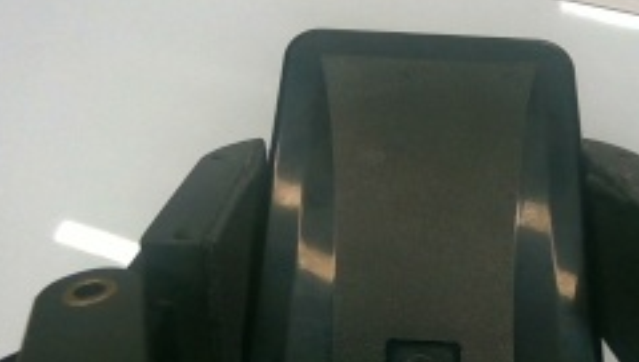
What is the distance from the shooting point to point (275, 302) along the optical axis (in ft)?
0.257

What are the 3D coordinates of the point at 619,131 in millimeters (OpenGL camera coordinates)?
(96, 16, -176)

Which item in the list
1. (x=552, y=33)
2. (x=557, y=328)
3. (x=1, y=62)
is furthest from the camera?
(x=1, y=62)

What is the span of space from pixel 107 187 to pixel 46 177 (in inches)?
0.83

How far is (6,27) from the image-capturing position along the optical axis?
0.229 m

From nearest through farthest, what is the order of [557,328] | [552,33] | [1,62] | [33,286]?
[557,328], [33,286], [552,33], [1,62]

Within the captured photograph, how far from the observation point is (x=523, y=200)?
0.259 ft

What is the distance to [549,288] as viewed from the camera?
0.075 m

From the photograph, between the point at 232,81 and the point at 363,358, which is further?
the point at 232,81

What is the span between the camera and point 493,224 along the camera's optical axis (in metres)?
0.079

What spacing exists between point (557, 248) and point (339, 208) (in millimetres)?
31

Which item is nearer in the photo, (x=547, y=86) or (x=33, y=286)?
(x=547, y=86)

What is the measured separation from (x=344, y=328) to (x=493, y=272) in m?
0.021

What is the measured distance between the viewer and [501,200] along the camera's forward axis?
0.260 ft

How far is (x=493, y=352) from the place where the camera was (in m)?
0.072

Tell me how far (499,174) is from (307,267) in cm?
3.0

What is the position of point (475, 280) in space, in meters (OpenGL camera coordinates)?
(0.021, -0.013, -0.076)

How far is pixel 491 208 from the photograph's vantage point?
0.260 feet

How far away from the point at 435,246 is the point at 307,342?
0.021 meters

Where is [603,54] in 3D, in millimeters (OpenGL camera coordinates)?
(98, 44, -191)

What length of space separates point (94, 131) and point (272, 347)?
5.76 inches

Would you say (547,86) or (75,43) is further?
(75,43)

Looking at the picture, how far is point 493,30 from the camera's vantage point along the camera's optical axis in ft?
0.664
